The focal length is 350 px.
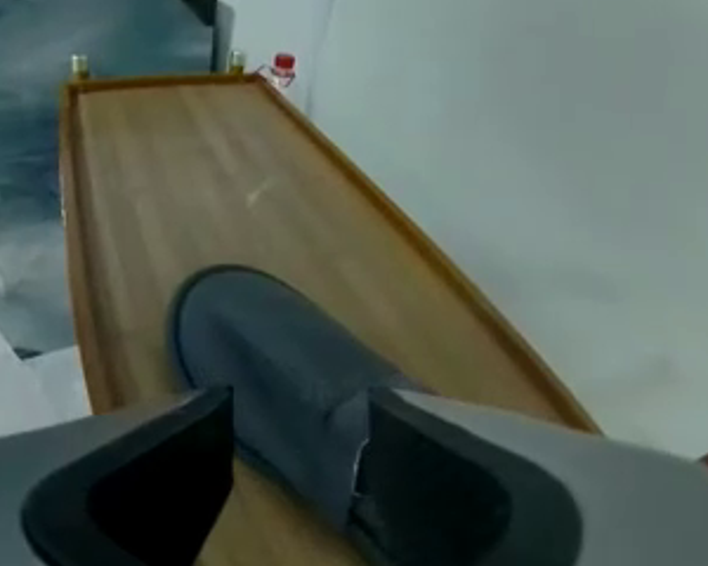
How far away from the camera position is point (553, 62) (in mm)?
313

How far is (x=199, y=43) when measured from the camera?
1.357ft

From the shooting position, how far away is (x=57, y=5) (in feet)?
0.83

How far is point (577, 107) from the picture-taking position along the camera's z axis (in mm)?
318

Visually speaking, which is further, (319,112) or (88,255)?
(319,112)

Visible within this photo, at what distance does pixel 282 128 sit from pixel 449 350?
324 mm

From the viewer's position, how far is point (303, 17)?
473 millimetres

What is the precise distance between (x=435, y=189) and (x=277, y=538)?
438mm

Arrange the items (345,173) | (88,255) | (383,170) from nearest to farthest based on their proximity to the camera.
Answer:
(88,255), (345,173), (383,170)

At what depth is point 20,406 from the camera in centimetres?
60.2

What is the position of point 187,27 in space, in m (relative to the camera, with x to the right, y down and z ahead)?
(-0.229, -0.360, 0.384)

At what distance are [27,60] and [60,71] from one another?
0.05 m

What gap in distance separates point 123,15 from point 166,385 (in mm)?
467

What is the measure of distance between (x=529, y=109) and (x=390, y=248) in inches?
8.87

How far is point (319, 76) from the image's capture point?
553 mm

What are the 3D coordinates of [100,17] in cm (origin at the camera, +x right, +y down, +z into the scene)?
(-31.8, -33.3, 30.0)

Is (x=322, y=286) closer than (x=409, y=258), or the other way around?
(x=322, y=286)

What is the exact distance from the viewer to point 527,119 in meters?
0.36

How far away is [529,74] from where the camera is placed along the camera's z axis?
0.34m

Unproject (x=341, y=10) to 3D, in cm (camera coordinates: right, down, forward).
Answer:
(-0.6, -43.0, 46.6)

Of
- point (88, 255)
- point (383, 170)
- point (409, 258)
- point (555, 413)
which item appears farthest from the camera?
point (383, 170)

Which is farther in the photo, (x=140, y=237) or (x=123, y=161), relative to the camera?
(x=123, y=161)

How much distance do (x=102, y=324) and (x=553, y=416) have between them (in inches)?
13.09
